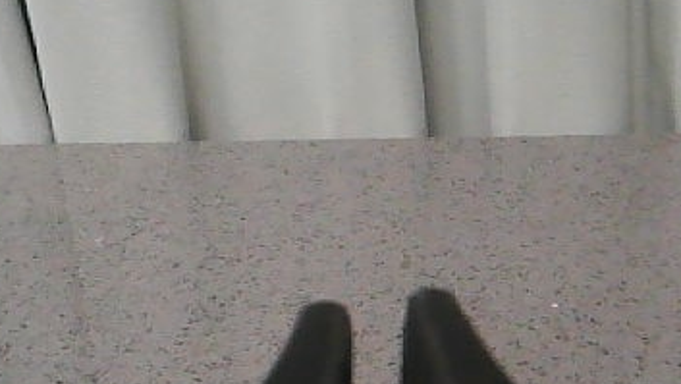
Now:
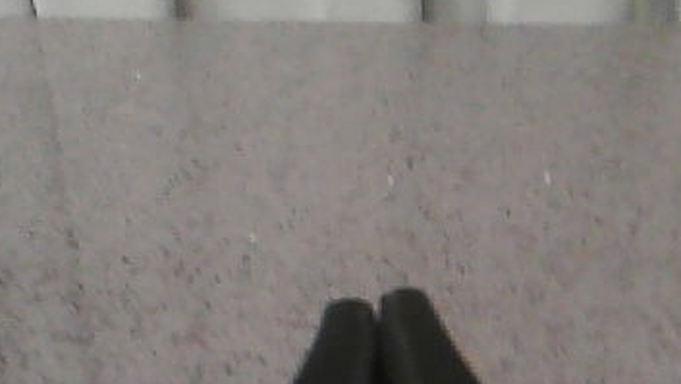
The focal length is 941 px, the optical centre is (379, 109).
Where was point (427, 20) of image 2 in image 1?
[432, 136]
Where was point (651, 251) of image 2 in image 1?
[659, 381]
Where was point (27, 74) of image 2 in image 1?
[49, 207]
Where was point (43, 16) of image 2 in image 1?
[62, 144]
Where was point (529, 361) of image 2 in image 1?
out of view
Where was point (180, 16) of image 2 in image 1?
[194, 140]
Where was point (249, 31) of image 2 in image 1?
[262, 153]
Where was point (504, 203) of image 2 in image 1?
[514, 332]
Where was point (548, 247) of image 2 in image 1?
[559, 380]
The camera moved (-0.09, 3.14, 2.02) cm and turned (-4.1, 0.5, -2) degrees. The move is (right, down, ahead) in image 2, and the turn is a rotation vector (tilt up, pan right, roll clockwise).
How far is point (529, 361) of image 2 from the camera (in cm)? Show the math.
Match in image 1: out of view, so can't triangulate
Depth ~ 33.2 cm
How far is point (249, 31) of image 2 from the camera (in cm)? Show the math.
Match in image 1: (262, 153)
Lens distortion: small
Without the rotation = (262, 153) rotated by (4.1, -0.5, 2) degrees = (253, 81)
Parallax in y = 81 - 31 = 50 px
Pixels from centre = 81 - 109 = -28 px
Depth = (focal length * move down - pixels from centre * move ahead) / parallax = (941 * 3.14 - (-28) * 2.02) / 50 = (2954.74 - (-56.56)) / 50 = 3011.3 / 50 = 60.2 cm
